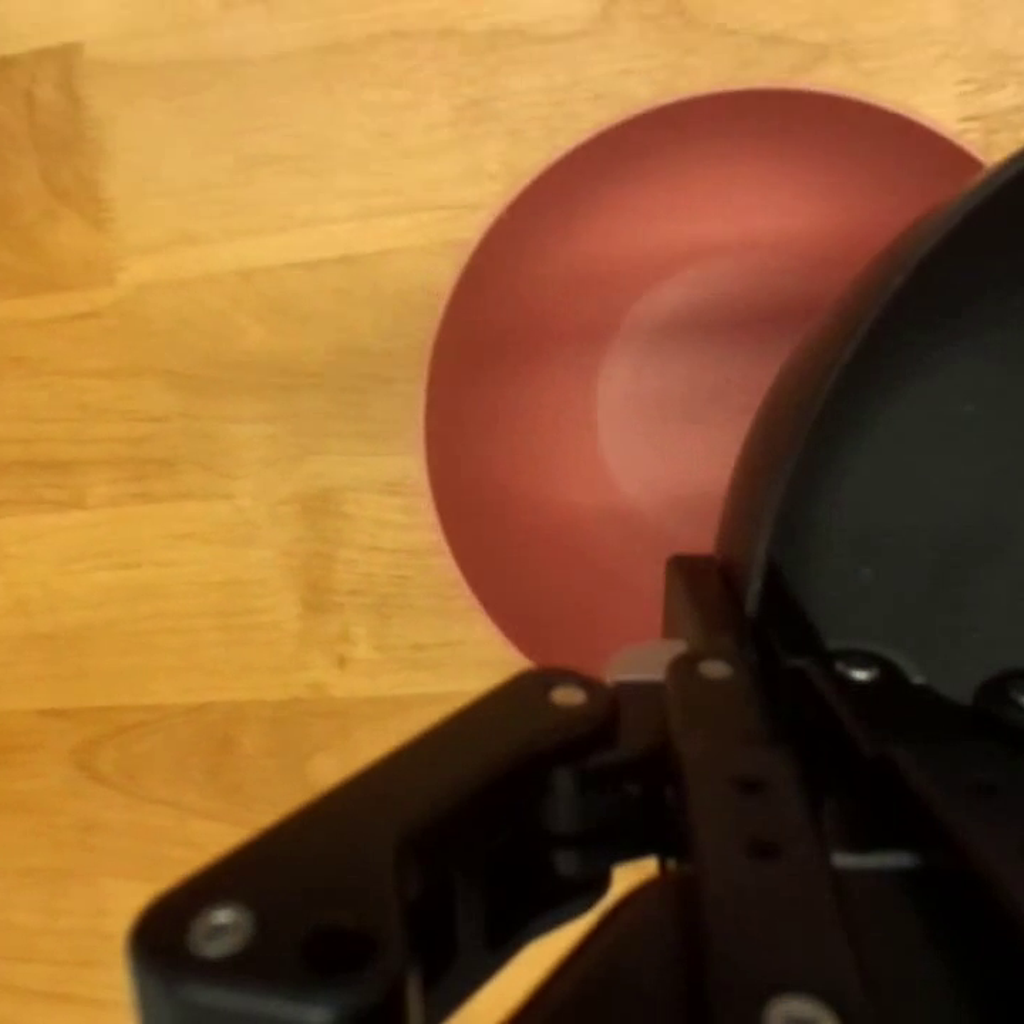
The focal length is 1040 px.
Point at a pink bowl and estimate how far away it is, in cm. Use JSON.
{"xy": [672, 258], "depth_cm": 31.4}
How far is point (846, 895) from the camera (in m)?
0.09
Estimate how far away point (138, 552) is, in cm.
38.4
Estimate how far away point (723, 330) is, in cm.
31.9
